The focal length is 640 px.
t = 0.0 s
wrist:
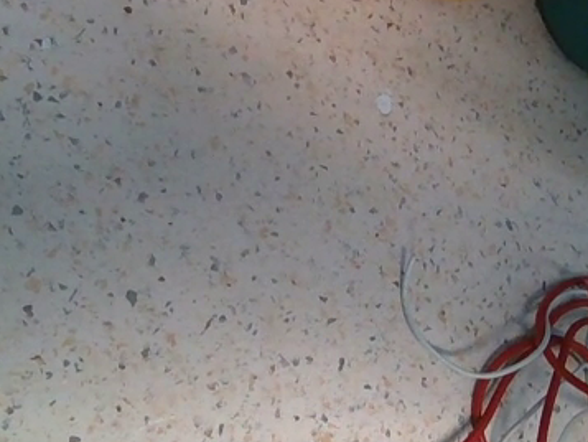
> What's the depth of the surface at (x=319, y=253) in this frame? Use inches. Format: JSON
{"answer_in": 8.3}
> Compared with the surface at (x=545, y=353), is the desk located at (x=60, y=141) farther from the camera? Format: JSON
{"answer": false}
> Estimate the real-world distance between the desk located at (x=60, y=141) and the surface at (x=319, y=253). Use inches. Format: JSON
{"answer_in": 3.5}
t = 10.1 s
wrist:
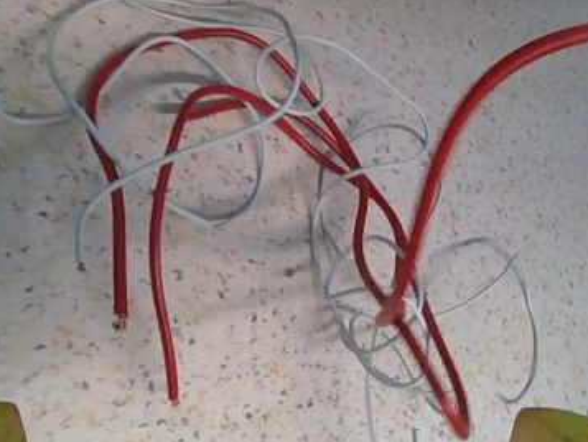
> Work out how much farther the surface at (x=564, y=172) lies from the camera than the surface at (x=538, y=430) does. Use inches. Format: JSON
{"answer_in": 11.6}
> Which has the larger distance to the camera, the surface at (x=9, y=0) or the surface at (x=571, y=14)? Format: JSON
{"answer": "surface at (x=571, y=14)"}
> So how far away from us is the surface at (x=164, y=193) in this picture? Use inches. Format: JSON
{"answer_in": 7.9}
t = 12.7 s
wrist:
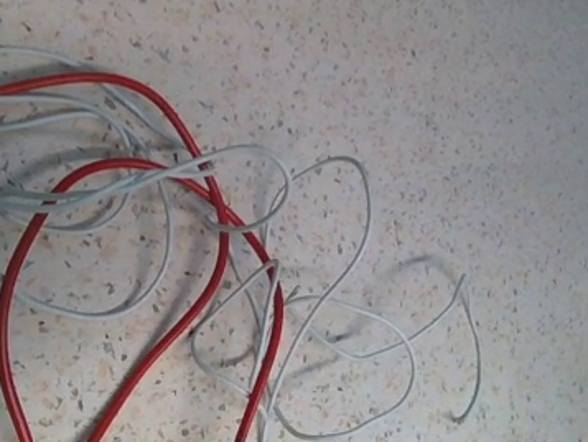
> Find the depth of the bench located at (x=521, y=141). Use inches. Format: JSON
{"answer_in": 16.1}
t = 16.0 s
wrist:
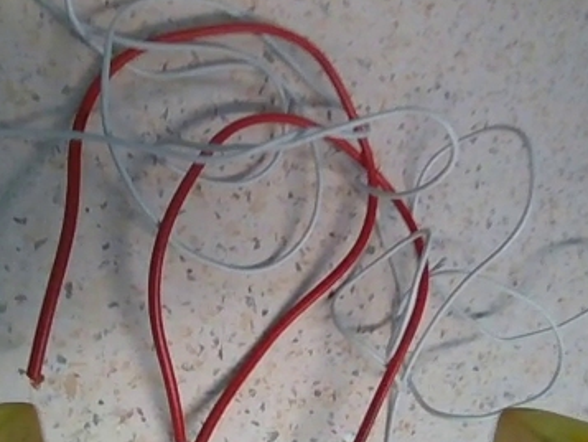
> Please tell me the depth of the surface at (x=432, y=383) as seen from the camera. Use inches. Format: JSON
{"answer_in": 9.3}
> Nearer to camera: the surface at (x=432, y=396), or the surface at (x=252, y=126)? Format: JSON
{"answer": "surface at (x=252, y=126)"}
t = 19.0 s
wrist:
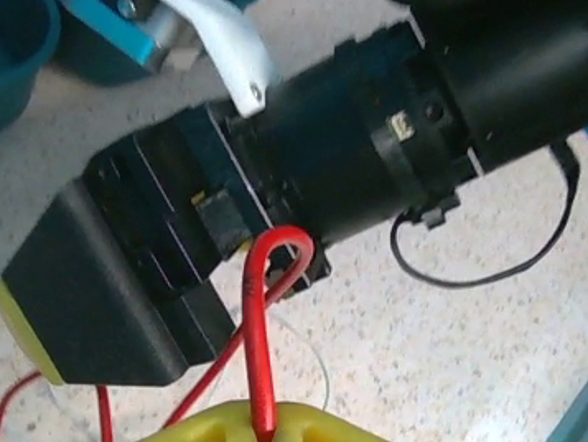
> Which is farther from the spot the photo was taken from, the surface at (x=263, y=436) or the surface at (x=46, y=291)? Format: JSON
{"answer": "surface at (x=46, y=291)"}
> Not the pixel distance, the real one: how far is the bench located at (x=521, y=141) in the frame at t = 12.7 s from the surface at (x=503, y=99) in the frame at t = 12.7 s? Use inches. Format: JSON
{"answer_in": 1.1}
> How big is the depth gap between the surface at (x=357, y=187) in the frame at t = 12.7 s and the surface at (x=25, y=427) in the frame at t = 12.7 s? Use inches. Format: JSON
{"answer_in": 5.0}
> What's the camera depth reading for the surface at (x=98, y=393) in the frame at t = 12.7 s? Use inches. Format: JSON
{"answer_in": 7.4}
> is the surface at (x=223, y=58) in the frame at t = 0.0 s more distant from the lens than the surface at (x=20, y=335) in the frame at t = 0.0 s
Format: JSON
{"answer": true}
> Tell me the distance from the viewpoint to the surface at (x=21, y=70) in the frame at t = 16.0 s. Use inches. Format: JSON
{"answer_in": 6.4}
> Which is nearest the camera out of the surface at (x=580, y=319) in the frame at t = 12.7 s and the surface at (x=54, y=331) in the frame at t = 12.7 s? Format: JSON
{"answer": "surface at (x=54, y=331) in the frame at t = 12.7 s"}
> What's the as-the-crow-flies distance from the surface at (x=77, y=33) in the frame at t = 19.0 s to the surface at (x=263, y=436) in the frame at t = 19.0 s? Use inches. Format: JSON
{"answer_in": 13.3}
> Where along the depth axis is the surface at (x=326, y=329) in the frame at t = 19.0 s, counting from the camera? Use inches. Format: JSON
{"answer_in": 15.3}
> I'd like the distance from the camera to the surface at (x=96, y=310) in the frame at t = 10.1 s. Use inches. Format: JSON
{"answer_in": 7.2}
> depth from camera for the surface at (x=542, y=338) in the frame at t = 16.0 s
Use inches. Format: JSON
{"answer_in": 10.7}
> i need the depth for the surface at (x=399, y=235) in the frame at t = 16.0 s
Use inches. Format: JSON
{"answer_in": 9.2}
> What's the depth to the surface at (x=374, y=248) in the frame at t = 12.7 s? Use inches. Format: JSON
{"answer_in": 11.4}
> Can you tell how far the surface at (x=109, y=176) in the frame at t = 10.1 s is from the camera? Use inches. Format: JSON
{"answer_in": 7.6}
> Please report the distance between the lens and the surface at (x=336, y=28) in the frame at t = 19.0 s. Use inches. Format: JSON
{"answer_in": 21.5}
